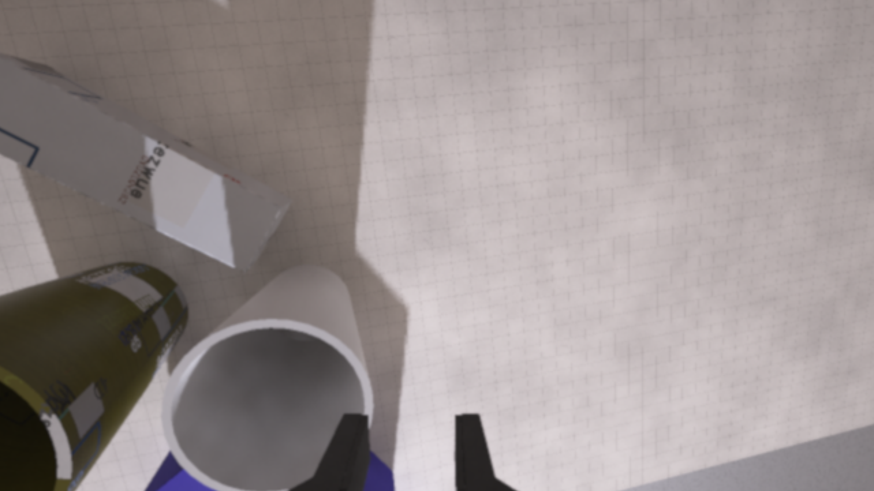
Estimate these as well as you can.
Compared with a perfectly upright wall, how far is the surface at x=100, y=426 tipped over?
4°

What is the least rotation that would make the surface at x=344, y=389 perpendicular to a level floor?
6°

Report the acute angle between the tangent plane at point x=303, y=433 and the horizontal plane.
84°

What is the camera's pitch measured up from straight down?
16°

